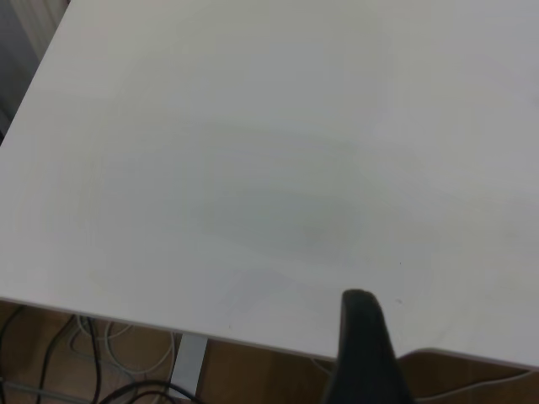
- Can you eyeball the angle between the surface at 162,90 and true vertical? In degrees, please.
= 90
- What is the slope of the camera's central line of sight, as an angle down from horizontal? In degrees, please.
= 63
